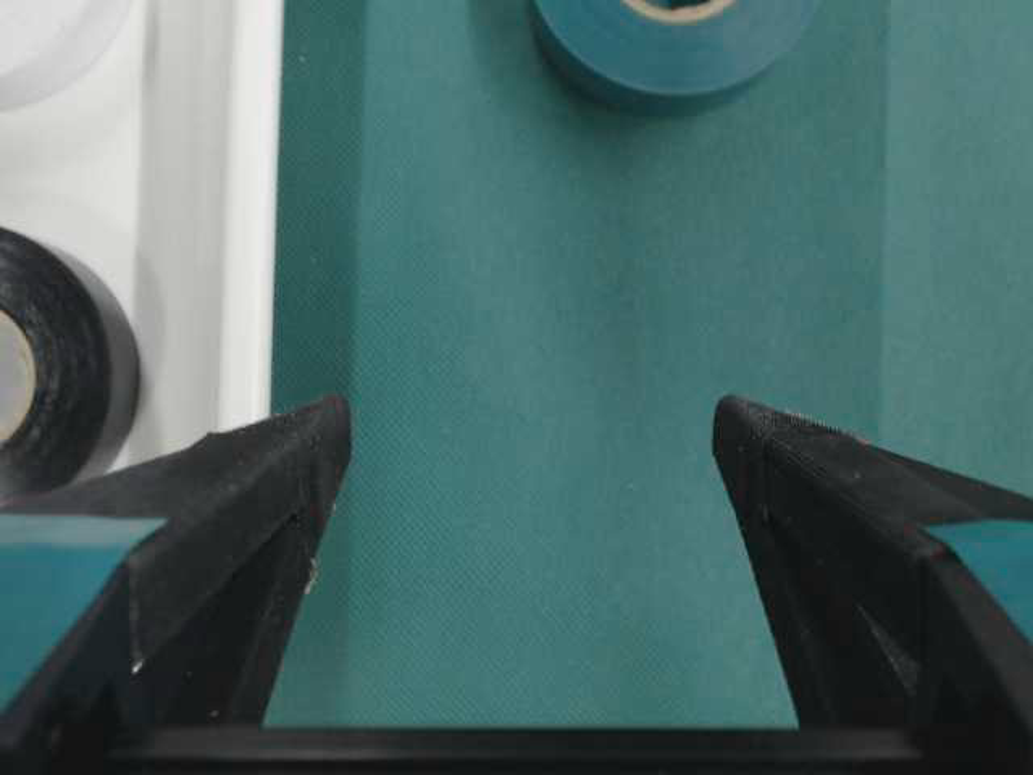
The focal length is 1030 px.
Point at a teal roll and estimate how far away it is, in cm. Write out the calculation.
Pixel: (648, 55)
Opposite edges: (547, 55), (782, 55)
Size in the image = 782 − 547 = 235 px
True size ≈ 5.4 cm
Distance from the camera = focal length × true size ÷ size in the image = 1030 × 5.4 ÷ 235 = 23.7 cm
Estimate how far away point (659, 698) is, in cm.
24.4
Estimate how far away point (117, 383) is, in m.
0.231
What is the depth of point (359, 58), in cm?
25.1
